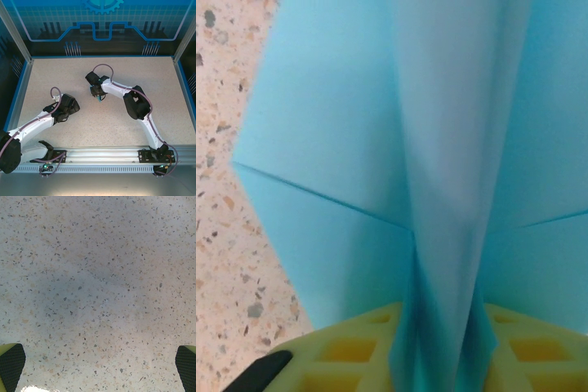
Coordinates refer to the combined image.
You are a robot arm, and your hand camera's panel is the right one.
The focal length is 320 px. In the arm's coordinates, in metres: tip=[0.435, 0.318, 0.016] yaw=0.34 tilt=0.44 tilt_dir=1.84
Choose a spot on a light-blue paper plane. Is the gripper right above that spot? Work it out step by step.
Light-blue paper plane: pixel (451, 147)
Going straight down, the gripper lands at: (441, 318)
Gap right in the image: about 0.003 m
Gap up in the image: about 0.048 m
Image right, in the arm's axes = (cos(yaw), sin(yaw)) = (cos(0.34), sin(0.34)) = (0.943, 0.333)
Image up, in the arm's axes = (-sin(yaw), cos(yaw)) = (-0.333, 0.943)
Move = gap right * image right + gap up * image up = 0.003 * (0.943, 0.333) + 0.048 * (-0.333, 0.943) = (-0.013, 0.046) m
New position = tip + move = (0.435, 0.318) + (-0.013, 0.046) = (0.422, 0.364) m
Distance to move = sqrt((-0.013)^2 + 0.046^2) = 0.048 m
Lined up (within 0.02 m)? 0.048 >= 0.02, so no
